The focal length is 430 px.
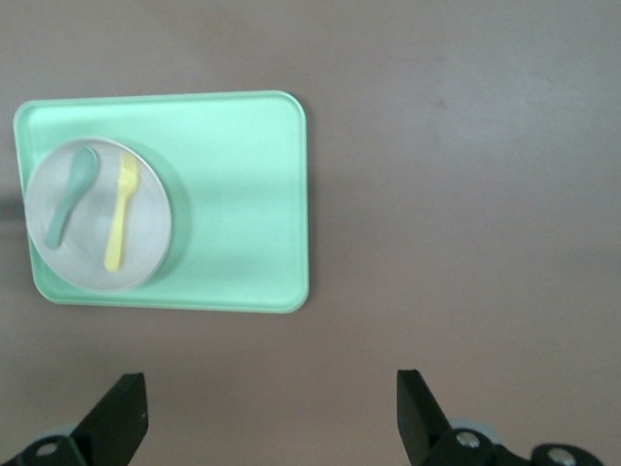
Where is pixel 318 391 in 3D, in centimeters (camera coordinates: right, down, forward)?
(1.0, 20.6, 56.1)

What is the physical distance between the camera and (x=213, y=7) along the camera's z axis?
1.585 feet

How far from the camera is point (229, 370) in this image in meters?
0.572

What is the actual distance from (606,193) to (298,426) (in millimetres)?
466

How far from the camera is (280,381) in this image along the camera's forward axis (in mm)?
565

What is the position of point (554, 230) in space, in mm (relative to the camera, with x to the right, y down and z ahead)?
(273, -3, 483)

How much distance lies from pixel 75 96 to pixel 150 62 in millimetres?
111

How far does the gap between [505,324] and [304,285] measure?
0.242 meters

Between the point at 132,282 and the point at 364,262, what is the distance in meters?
0.300

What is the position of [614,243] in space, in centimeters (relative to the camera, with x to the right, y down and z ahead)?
(33.7, 1.2, 47.7)

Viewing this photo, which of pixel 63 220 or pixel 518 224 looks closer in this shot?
pixel 518 224

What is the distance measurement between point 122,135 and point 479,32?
0.432m

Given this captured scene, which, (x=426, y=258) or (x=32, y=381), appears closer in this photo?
(x=426, y=258)

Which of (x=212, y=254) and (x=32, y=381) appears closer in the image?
(x=212, y=254)

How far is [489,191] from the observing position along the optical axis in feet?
1.587

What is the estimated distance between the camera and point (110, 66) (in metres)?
0.513

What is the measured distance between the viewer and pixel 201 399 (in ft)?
1.924

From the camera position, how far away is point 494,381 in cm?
52.6

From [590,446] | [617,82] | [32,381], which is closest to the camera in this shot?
[617,82]

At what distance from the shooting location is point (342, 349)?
54.5 centimetres

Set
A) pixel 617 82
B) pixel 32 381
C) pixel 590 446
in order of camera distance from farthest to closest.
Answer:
pixel 32 381
pixel 590 446
pixel 617 82

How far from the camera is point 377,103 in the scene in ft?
1.577

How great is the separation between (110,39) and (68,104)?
9.8cm
